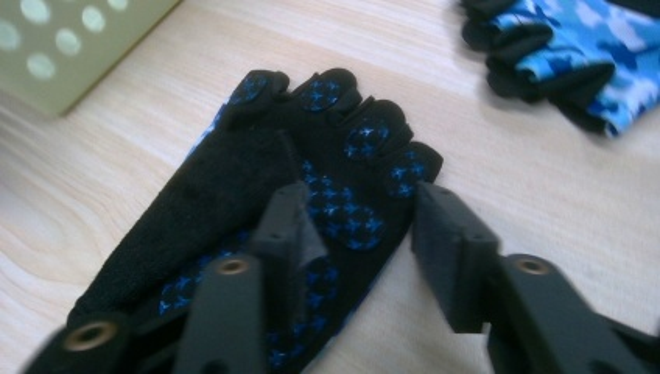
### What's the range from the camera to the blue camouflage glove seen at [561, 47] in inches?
~4.8 in

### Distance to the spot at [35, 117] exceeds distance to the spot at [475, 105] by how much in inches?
~1.0 in

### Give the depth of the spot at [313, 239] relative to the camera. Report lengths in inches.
~3.6 in

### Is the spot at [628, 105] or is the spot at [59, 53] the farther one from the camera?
the spot at [59, 53]

